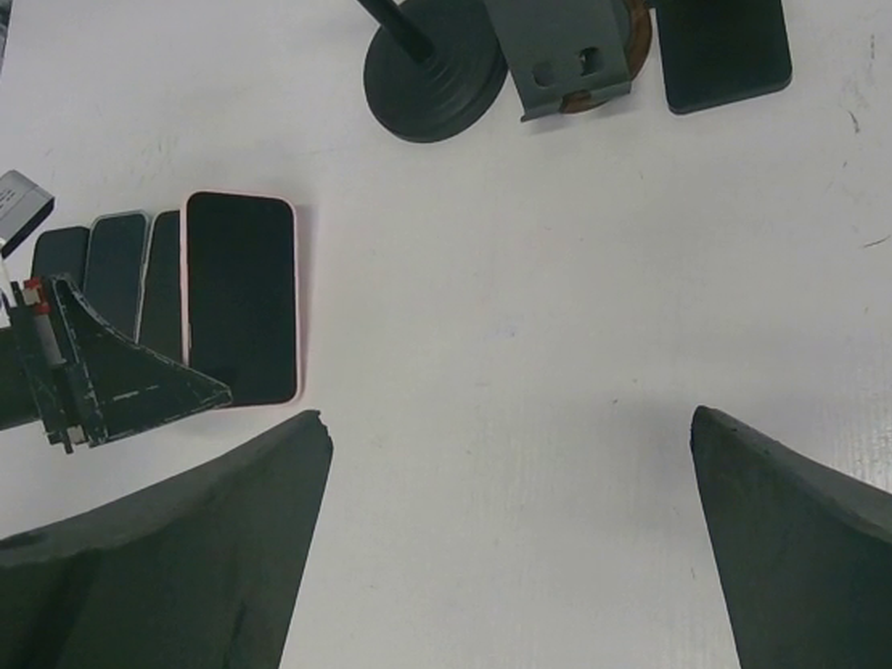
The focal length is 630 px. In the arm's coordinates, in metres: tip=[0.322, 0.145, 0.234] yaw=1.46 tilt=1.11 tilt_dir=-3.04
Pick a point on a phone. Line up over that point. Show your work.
Phone: pixel (241, 299)
Where the gripper would land: (665, 447)
Gap right in the picture ≈ -0.283 m
Gap up in the picture ≈ 0.104 m
Picture right, in the arm's axes = (cos(yaw), sin(yaw)) = (cos(1.46), sin(1.46)) = (0.111, 0.994)
Picture up, in the arm's axes = (-sin(yaw), cos(yaw)) = (-0.994, 0.111)
Move = gap right * picture right + gap up * picture up = -0.283 * (0.111, 0.994) + 0.104 * (-0.994, 0.111) = (-0.135, -0.270) m
Goal = tip + move = (0.322, 0.145) + (-0.135, -0.270) = (0.187, -0.125) m
Length of the move = sqrt((-0.135)^2 + (-0.270)^2) = 0.302 m
Lined up to begin with (within 0.02 m)? 0.302 >= 0.02, so no
